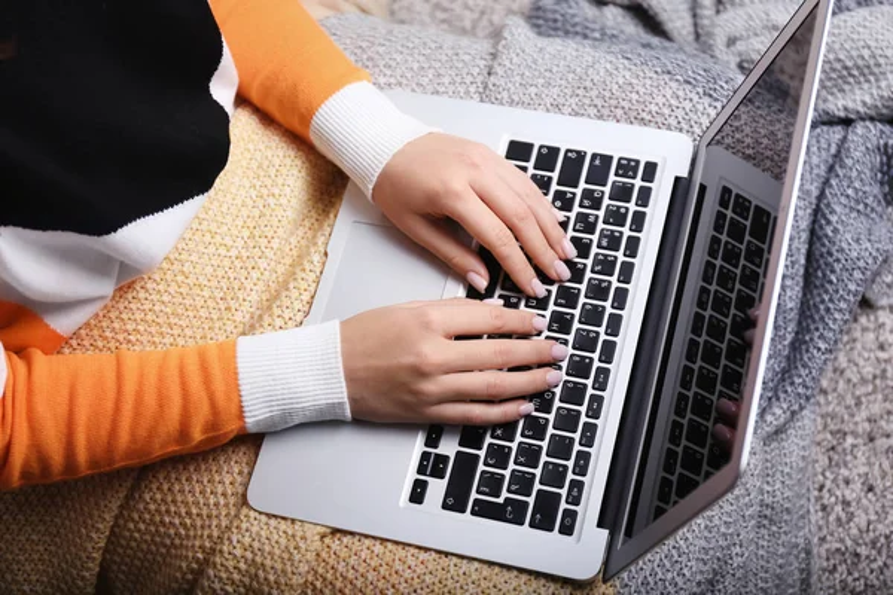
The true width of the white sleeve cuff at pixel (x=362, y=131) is 88 millimetres.
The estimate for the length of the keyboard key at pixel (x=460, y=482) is 40 millimetres.
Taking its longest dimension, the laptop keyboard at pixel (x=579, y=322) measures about 260 millimetres.
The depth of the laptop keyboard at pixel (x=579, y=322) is 969 millimetres.
